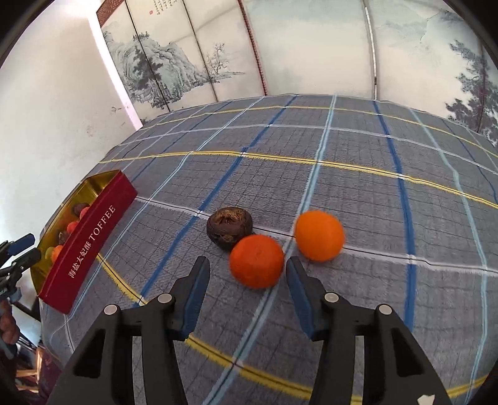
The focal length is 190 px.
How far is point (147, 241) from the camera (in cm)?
19.0
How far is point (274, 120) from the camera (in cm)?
32.8
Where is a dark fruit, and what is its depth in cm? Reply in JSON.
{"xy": [229, 227], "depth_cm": 14.8}
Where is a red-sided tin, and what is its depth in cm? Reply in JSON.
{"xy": [87, 237], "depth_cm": 18.5}
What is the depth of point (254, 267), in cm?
11.6
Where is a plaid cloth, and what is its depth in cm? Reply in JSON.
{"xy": [373, 187], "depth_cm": 16.6}
